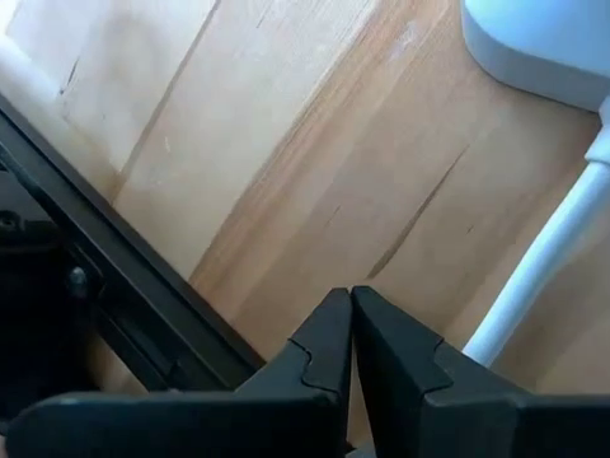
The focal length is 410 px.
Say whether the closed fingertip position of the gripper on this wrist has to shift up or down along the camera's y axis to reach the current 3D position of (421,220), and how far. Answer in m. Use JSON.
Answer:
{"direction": "up", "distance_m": 0.022}

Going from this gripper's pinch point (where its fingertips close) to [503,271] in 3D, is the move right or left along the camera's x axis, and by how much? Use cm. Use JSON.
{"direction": "right", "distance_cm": 3.4}

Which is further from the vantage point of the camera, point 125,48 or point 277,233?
point 125,48

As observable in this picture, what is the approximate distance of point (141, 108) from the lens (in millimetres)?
139

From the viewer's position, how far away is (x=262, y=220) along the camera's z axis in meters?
0.12

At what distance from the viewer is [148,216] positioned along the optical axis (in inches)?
5.41

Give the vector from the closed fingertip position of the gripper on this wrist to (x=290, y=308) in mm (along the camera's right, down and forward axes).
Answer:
(-17, 2, 8)

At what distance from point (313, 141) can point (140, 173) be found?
0.207 ft

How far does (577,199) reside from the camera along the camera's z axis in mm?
83

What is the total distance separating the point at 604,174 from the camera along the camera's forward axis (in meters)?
0.08

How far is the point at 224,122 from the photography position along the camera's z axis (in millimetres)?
125

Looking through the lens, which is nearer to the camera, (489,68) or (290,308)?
(489,68)

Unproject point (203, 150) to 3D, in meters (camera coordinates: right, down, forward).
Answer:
(-0.031, -0.024, 0.129)

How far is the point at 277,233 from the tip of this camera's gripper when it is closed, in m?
0.03

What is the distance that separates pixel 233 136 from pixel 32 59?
0.328ft

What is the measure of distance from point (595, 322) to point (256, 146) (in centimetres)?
9.6

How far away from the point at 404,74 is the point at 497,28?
2.4 centimetres

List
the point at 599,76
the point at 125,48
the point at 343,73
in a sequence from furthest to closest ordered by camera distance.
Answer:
the point at 125,48 > the point at 343,73 > the point at 599,76

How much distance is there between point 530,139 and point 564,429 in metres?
0.08

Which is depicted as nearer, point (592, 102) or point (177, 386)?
point (592, 102)

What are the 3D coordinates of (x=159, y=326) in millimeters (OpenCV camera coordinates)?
(-40, 27, 113)

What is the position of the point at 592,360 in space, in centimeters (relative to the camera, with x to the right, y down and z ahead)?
(6.5, 2.9, 9.0)

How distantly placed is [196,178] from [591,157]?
0.10m

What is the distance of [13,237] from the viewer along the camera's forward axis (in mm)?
100

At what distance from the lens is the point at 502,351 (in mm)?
97

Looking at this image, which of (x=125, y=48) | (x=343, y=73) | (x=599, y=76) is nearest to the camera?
(x=599, y=76)

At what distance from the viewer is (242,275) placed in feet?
0.40
